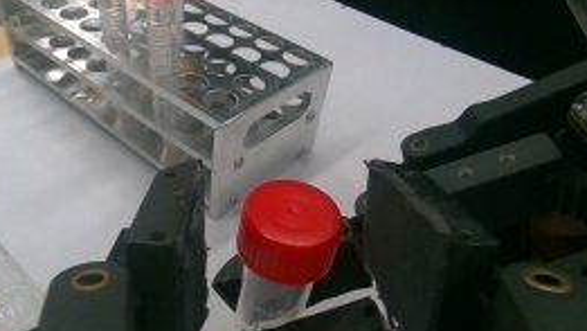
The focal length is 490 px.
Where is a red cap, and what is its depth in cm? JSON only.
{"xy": [291, 221], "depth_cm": 9.6}
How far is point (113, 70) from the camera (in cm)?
31.3
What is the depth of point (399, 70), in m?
0.45
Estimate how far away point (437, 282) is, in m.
0.07
